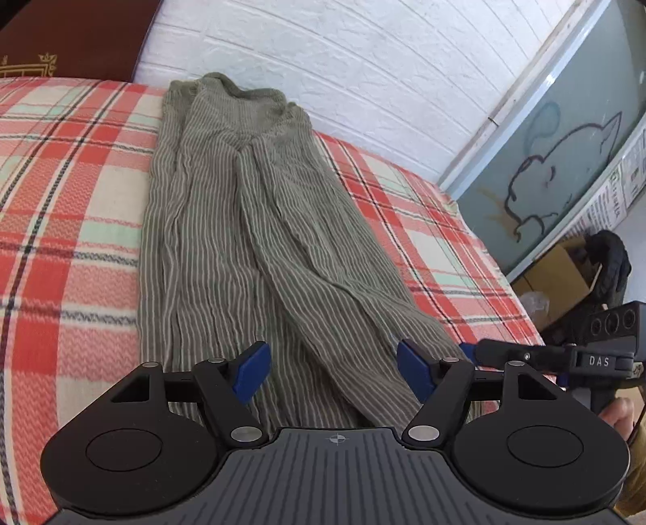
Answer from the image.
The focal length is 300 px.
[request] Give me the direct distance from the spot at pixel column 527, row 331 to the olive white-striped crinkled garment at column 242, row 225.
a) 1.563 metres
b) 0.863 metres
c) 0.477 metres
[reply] c
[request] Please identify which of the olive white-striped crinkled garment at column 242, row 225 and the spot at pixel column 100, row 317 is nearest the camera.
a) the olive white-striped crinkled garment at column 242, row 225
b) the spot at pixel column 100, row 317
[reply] b
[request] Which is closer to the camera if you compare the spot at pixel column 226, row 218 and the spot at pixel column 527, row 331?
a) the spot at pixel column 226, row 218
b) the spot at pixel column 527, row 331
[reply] a
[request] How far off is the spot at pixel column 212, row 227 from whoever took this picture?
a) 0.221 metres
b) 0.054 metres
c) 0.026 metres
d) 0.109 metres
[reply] a
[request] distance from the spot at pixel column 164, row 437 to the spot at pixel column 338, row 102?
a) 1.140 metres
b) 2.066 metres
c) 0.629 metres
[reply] c
